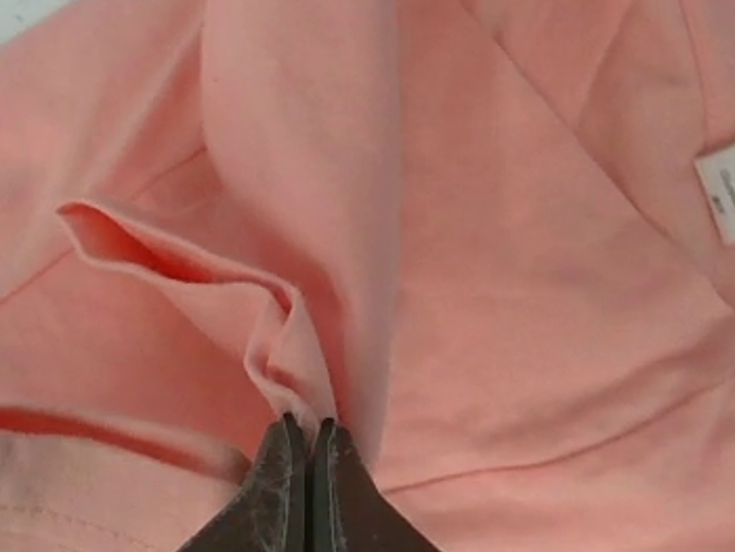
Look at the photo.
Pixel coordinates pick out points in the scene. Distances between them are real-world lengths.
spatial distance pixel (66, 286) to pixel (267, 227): 0.081 meters
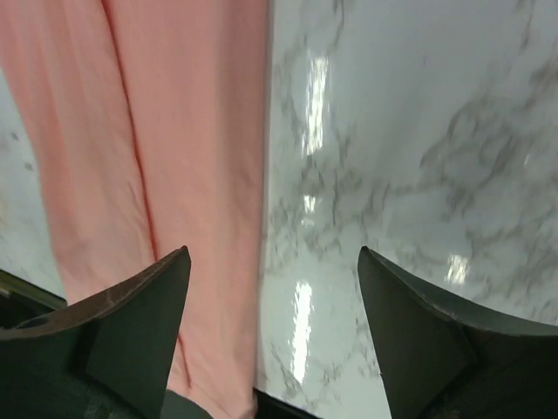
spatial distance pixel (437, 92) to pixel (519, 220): 0.061 meters
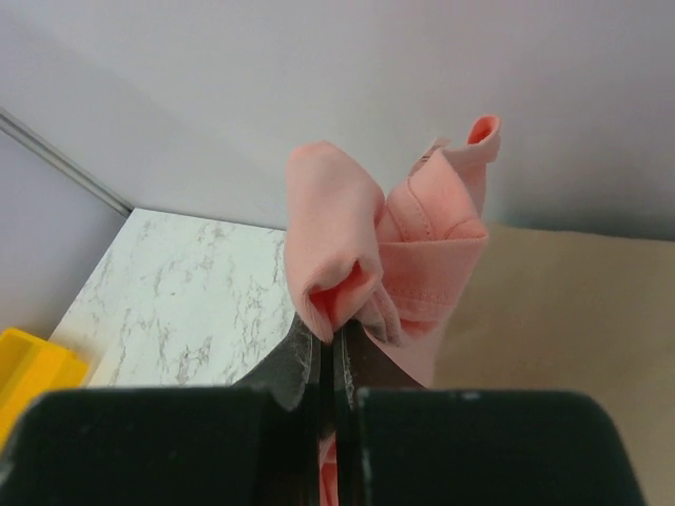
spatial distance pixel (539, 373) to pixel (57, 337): 0.935 meters
